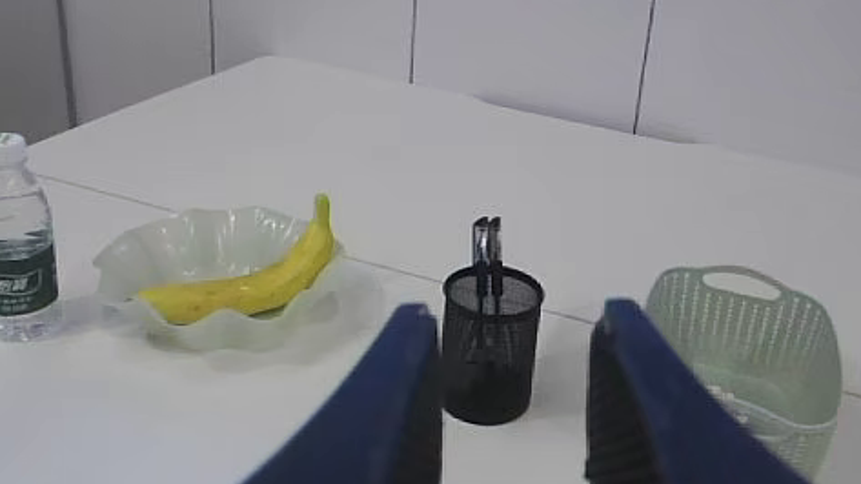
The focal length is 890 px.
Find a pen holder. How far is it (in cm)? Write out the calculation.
Position in the image: (490, 348)
Edges: (487, 425), (494, 288)
Span in the image = sqrt((494 - 487)^2 + (425 - 288)^2) = 137 px
Actual span: about 10.9 cm
Depth = focal length * actual span / span in the image = 890 * 10.9 / 137 = 70.8 cm
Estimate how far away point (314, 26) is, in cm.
161.6
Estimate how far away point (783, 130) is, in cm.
135.0
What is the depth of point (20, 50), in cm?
178.3
